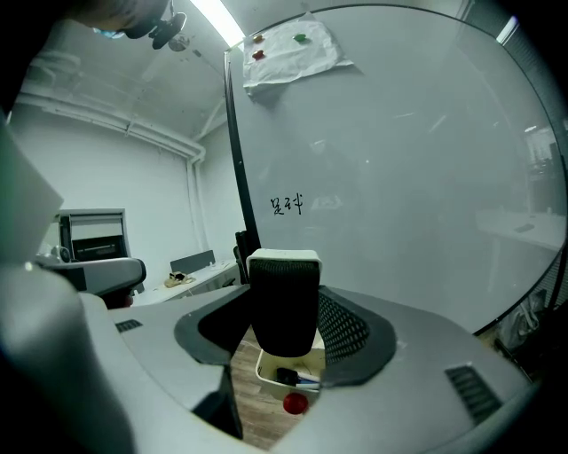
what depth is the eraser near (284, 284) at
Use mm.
87 millimetres
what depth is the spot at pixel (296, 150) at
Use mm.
177 millimetres
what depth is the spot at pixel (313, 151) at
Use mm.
169 millimetres
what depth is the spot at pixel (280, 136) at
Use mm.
184 millimetres
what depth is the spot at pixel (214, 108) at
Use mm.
1905 millimetres
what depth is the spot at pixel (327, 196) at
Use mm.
169 millimetres
